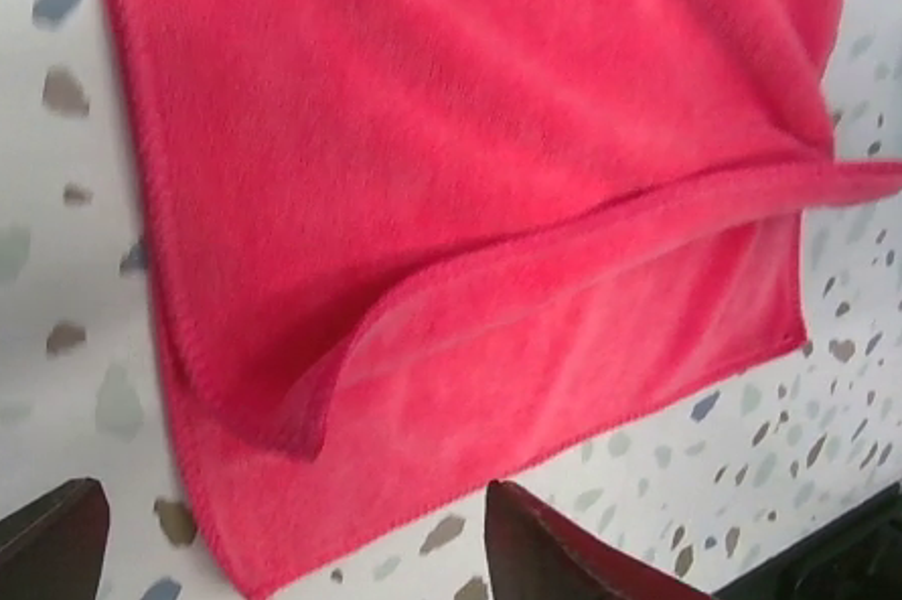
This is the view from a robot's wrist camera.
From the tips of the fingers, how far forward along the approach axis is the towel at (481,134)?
12.1 centimeters in the pointing direction.
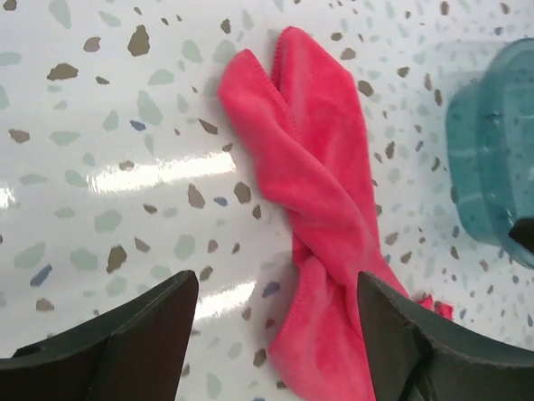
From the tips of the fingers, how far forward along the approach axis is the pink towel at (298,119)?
19.2 centimeters in the pointing direction.
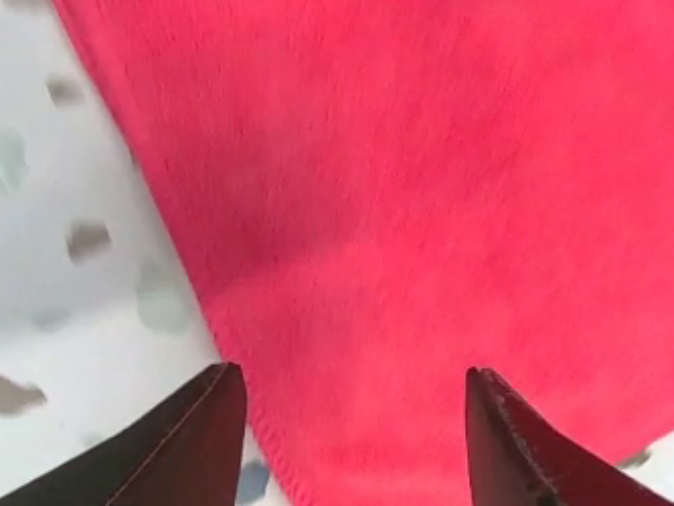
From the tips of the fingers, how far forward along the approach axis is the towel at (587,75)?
8.3 centimeters in the pointing direction.
